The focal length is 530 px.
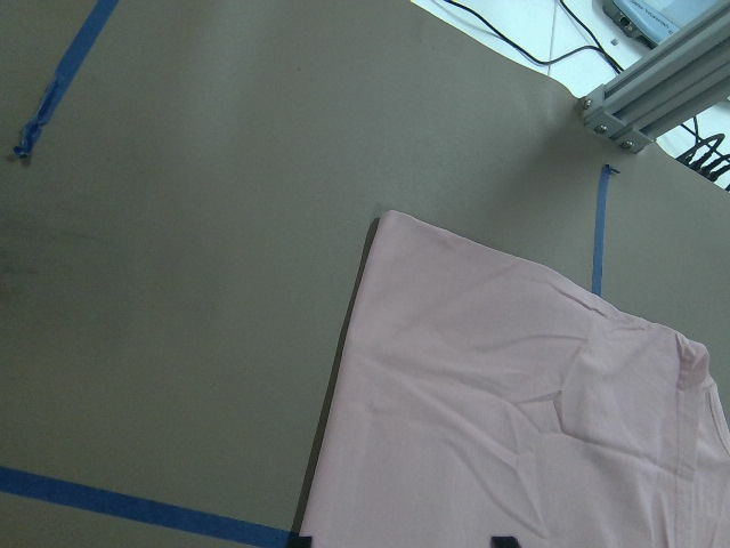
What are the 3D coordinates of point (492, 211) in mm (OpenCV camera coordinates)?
(96, -50, 404)

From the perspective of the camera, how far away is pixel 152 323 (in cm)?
28.2

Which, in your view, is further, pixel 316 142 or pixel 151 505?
pixel 316 142

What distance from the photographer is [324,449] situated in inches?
11.75

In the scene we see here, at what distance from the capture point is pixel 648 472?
0.393 meters

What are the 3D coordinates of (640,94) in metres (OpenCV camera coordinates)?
(0.224, -0.149, 0.431)

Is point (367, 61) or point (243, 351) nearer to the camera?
point (243, 351)

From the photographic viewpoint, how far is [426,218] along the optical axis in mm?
377

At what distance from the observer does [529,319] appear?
387 millimetres

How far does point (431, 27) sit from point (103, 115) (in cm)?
26.8

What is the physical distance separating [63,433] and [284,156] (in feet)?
0.656

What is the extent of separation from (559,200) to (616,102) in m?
0.098

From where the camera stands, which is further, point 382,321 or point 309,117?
point 309,117

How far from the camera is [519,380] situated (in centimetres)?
36.8

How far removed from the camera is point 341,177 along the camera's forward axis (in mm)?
358

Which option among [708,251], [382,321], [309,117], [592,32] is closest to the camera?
[382,321]

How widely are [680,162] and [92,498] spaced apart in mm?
565

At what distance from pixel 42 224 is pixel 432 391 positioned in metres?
0.241

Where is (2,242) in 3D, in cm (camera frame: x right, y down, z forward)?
(-18.1, -1.7, 26.3)

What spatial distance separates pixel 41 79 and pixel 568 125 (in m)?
0.401

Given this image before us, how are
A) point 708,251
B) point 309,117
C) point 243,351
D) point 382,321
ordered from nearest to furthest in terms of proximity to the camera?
point 243,351 → point 382,321 → point 309,117 → point 708,251

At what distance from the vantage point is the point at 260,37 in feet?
1.191

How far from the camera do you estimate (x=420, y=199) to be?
0.380 meters
